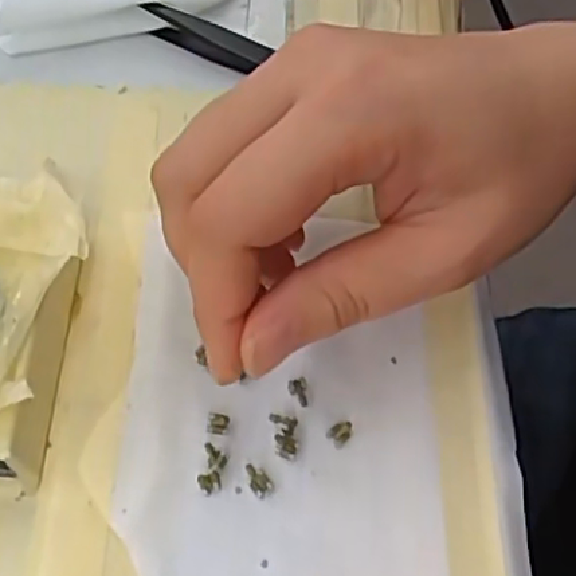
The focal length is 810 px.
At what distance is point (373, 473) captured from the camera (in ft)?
0.745

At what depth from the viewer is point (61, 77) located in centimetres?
28.3

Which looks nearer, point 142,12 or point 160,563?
point 160,563

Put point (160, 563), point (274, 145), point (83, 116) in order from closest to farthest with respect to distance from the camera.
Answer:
point (274, 145)
point (160, 563)
point (83, 116)

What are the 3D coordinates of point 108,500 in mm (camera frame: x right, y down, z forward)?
(-48, 57, 218)

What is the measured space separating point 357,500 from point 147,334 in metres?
0.076

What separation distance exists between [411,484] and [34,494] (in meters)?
0.102

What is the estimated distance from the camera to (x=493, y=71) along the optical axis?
0.194 metres

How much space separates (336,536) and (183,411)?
0.053m

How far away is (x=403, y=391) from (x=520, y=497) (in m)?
0.041

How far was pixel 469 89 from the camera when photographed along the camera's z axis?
185 millimetres

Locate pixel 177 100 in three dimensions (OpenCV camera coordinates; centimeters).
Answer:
(-3.9, -6.6, 28.0)

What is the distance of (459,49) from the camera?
19.7 centimetres

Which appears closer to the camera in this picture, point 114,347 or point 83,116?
point 114,347

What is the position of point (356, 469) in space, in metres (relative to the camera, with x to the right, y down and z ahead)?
(0.018, 0.049, 0.227)

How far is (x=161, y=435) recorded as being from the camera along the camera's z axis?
22.7 centimetres

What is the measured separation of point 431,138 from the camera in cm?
18.0

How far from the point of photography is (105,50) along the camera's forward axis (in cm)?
28.7

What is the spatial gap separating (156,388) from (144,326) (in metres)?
0.020

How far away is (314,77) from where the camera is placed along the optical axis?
0.594 feet

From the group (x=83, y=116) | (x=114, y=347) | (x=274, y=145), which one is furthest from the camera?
(x=83, y=116)

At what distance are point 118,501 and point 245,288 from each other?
0.075 meters

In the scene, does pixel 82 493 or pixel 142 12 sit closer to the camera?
pixel 82 493
